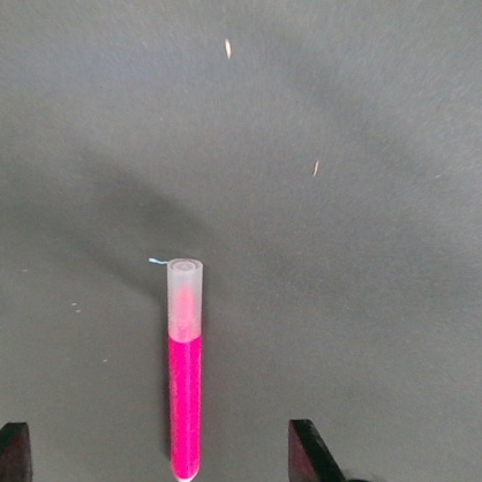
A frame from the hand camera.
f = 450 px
In the direction the gripper is pointing, how far off is the pink marker seen at (183,271) in cm? Reply in plain English.
Answer: Roughly 4 cm ahead of the tips.
Say the move that gets the fingers lined up with the pink marker seen at (183,271). (Unit: cm) Reply in plain English.
Answer: Just 1 cm right and 6 cm up.
